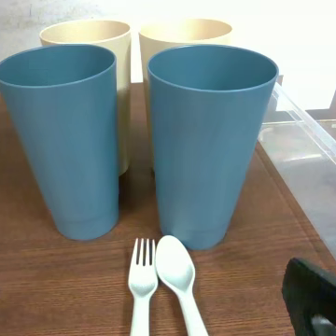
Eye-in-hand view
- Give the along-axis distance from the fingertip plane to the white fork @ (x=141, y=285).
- Around 12cm forward.
